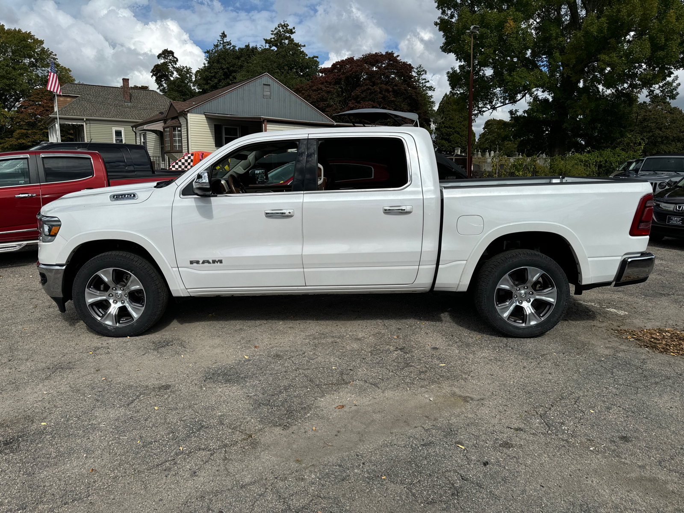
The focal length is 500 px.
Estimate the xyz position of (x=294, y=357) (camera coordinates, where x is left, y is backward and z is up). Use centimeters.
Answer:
(41, -436, -88)

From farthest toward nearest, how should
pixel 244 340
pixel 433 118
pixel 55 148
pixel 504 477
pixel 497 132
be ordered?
pixel 433 118, pixel 497 132, pixel 55 148, pixel 244 340, pixel 504 477

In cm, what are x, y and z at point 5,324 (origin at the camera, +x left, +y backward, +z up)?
(359, -534, -73)

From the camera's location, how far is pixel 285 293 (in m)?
4.77

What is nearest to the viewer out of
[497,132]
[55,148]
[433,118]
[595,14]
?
[55,148]

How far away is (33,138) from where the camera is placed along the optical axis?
161 feet

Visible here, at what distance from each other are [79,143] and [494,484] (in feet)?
43.0

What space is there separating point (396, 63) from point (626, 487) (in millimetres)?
46271

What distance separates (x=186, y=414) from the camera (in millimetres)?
3420

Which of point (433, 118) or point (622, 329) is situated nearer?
point (622, 329)

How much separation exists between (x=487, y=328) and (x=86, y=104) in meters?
46.6

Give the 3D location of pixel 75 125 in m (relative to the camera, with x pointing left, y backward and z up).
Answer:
(23.60, -44.25, 11.62)

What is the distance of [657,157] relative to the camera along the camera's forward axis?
14.3 metres

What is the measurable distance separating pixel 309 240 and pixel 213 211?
919mm

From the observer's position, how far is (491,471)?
2.79 metres

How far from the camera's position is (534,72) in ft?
83.1

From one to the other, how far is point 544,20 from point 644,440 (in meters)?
28.0

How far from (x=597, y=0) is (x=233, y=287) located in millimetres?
28627

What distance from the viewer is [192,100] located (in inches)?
1232

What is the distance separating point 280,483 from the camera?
2.71 m

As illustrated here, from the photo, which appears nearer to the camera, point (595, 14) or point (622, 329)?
point (622, 329)

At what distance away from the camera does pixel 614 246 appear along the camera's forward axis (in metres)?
4.52

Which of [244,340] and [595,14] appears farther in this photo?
[595,14]
